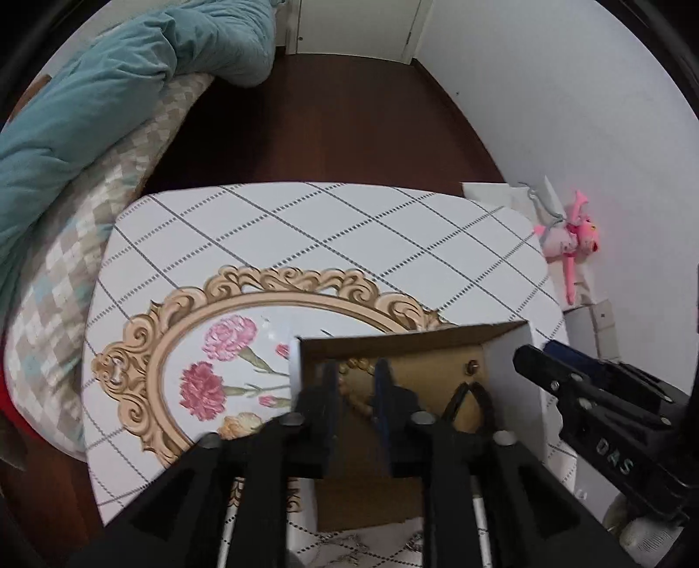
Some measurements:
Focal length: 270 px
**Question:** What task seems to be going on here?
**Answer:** The gripper seems to be reaching over an open box on the table, perhaps to pick up or put down a small item.

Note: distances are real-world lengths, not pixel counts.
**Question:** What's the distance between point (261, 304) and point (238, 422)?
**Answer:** 4.0 in

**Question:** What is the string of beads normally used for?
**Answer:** A string of beads like this is normally worn as jewelry, such as a bracelet.

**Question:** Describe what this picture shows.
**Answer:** A black gripper is held over an open cardboard box with beads and other small items inside, on a white table decorated with flowers and an ornate frame design, with a bed on the left and a pink plush toy by the wall on the right.

